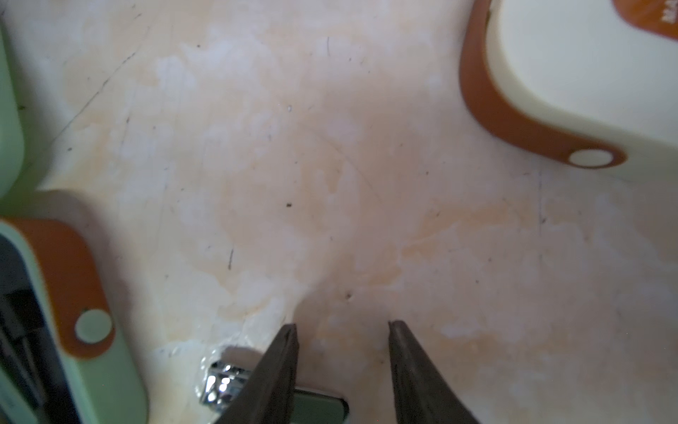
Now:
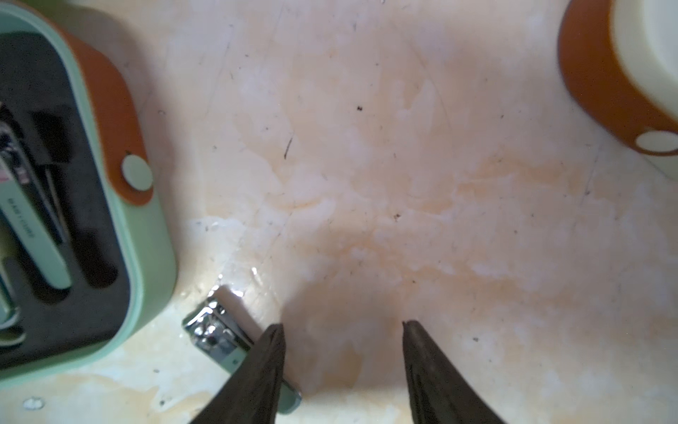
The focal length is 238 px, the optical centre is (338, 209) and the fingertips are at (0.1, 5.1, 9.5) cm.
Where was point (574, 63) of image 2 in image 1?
[480, 104]
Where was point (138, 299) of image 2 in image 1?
out of view
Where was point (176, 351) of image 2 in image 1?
out of view
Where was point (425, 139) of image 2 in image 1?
[357, 215]
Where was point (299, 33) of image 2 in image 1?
[223, 157]
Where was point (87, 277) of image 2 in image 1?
out of view
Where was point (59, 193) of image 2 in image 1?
[35, 358]
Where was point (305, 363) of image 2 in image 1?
out of view
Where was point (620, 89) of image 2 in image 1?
[524, 122]
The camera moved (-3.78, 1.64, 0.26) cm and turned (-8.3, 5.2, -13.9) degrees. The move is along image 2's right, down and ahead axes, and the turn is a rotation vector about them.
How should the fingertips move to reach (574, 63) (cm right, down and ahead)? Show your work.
Same point in image 1: (480, 104)
Lens distortion: small
Corrected for the turn = (480, 104) rotated by (8.3, -5.2, 13.9) degrees = (485, 104)
Disparity in x = 485 - 574 = -89 px
Pixels from centre = 485 - 338 = 147 px
Depth = (focal length × move right - pixels from centre × move ahead) / disparity = (238 × (-3.78) - 147 × 0.26) / (-89) = (-899.64 - 38.22) / (-89) = -937.86 / (-89) = 10.5 cm
Right of the camera ≈ 10.5 cm
Down from the camera ≈ -6.0 cm
Offset = (right, down, depth) - fingertips = (10.5, -6.0, 10.5) - (0.1, 5.1, 9.5) = (10.4, -11.1, 1.0) cm
Would the fingertips close on that exact spot? no
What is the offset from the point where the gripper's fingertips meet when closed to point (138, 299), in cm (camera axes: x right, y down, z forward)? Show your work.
Same point in image 1: out of view, so can't triangulate
Depth by eye ≈ 8.3 cm
Right of the camera ≈ -7.0 cm
Down from the camera ≈ 2.9 cm
Offset = (right, down, depth) - fingertips = (-7.0, 2.9, 8.3) - (0.1, 5.1, 9.5) = (-7.1, -2.2, -1.2) cm
Would the fingertips close on that exact spot? no
